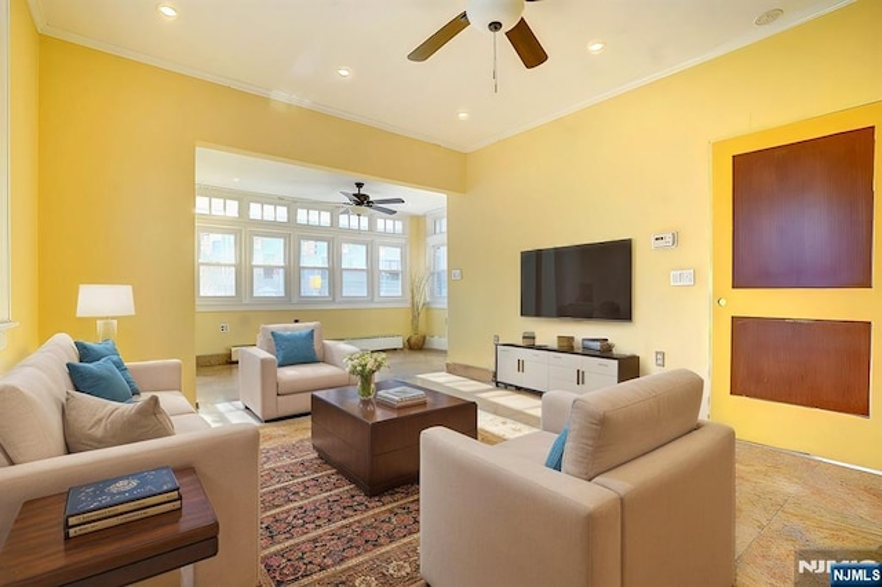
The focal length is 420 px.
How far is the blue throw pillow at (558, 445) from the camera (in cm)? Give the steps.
Edges: (566, 424), (557, 471)
Real size: about 16.3 cm
Size in the image = sqrt((566 - 557)^2 + (471 - 424)^2) = 48 px
Distance = focal length * real size / size in the image = 420 * 16.3 / 48 = 142.6 cm
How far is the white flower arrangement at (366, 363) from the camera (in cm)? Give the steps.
Edges: (345, 364), (387, 361)
Real size: about 29.5 cm
Size in the image = sqrt((387 - 345)^2 + (364 - 361)^2) = 42 px
Distance = focal length * real size / size in the image = 420 * 29.5 / 42 = 295.0 cm
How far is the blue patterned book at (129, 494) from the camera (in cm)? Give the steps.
Edges: (65, 508), (177, 479)
Real size: about 32.6 cm
Size in the image = sqrt((177 - 65)^2 + (508 - 479)^2) = 116 px
Distance = focal length * real size / size in the image = 420 * 32.6 / 116 = 118.0 cm
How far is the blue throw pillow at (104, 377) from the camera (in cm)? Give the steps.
Edges: (67, 363), (132, 400)
Real size: about 39.9 cm
Size in the image = sqrt((132 - 67)^2 + (400 - 363)^2) = 75 px
Distance = focal length * real size / size in the image = 420 * 39.9 / 75 = 223.4 cm
